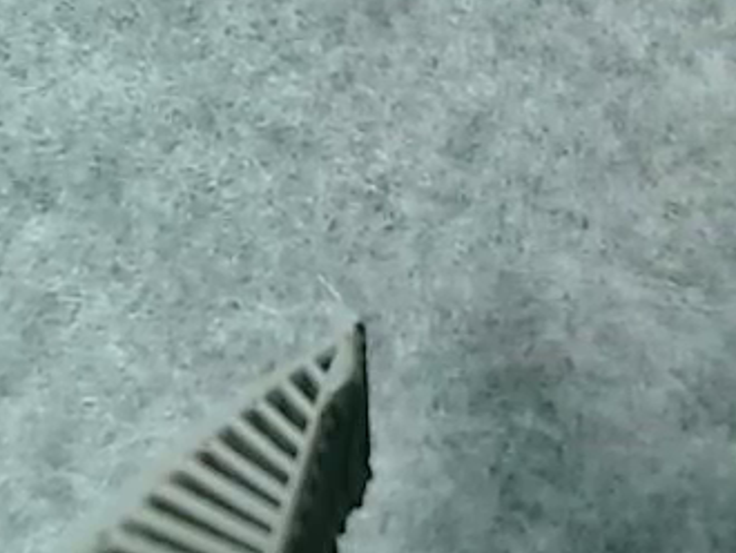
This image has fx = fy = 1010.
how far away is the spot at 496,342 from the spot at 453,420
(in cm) 1.2
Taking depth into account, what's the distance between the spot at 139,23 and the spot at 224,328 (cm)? 4.9
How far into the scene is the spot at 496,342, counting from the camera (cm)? 14.6
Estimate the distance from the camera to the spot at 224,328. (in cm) 14.9
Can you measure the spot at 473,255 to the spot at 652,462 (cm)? 3.8
